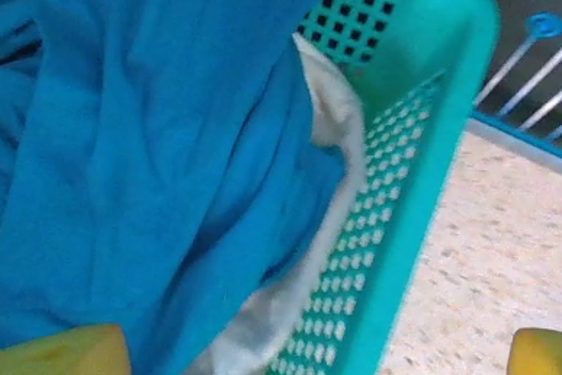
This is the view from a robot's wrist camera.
Lining my fingers up with the pale grey cloth located at (347, 124) takes a sideways move of 16 millimeters right.
The TCP reaches the basket located at (453, 19) after a tool-frame translation of 66 millimeters right, 3 millimeters up and 210 millimeters forward.
The fingertips would draw level with the teal-blue t-shirt located at (135, 166) after a forward move of 137 millimeters.
The pale grey cloth located at (347, 124) lies ahead of the gripper tips, along the gripper axis, by 211 millimeters.
The sideways correction needed to align the end effector with the teal-blue t-shirt located at (135, 166) is 76 millimeters left.
